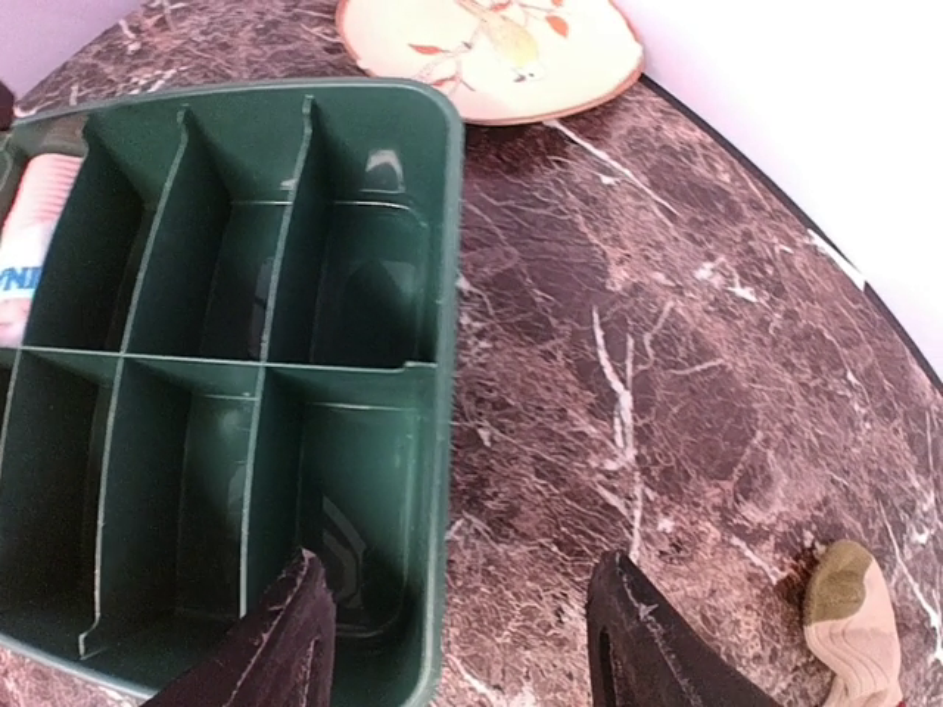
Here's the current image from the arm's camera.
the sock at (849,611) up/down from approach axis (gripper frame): down by 12.6 cm
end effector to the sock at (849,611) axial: 5.3 cm
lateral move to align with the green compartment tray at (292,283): left by 6.7 cm
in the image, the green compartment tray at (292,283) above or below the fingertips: above
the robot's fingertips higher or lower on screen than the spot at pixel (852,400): lower
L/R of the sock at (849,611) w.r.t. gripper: right
